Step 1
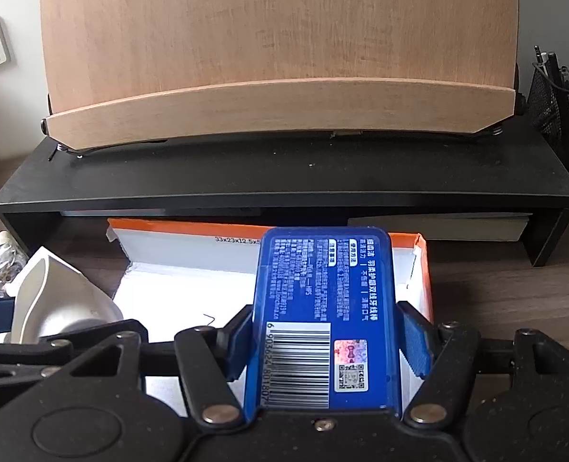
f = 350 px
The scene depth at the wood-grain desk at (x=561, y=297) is 21 cm.
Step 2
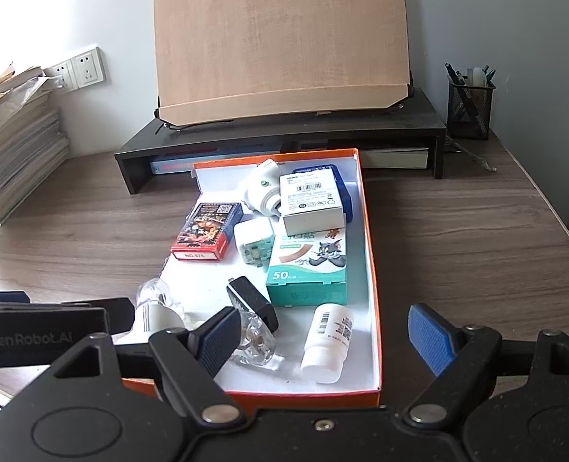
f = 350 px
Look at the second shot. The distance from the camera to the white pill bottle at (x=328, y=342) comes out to 25 cm.
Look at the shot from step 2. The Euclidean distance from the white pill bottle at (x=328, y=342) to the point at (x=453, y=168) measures 35 cm.
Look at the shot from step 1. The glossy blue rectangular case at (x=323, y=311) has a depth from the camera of 12 cm.
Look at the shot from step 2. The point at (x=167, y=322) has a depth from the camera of 27 cm.
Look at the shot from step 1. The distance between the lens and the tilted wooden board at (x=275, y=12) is 21 cm.
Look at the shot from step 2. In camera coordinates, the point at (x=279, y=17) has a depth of 44 cm.
